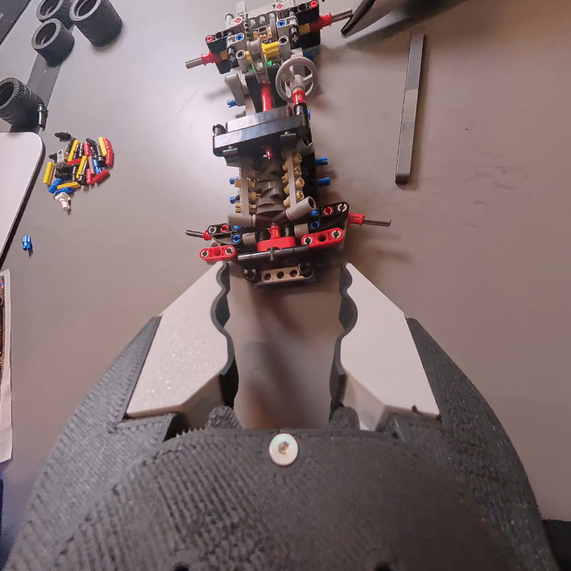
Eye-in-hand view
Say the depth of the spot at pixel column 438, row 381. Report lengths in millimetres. 68 mm
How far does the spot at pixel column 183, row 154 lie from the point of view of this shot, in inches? 8.1 in
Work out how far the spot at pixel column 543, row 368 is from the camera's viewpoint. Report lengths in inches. 4.8 in
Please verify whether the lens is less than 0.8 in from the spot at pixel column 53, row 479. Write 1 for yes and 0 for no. 0
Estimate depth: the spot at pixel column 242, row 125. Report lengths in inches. 5.3 in
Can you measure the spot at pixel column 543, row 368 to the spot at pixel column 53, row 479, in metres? 0.193 m
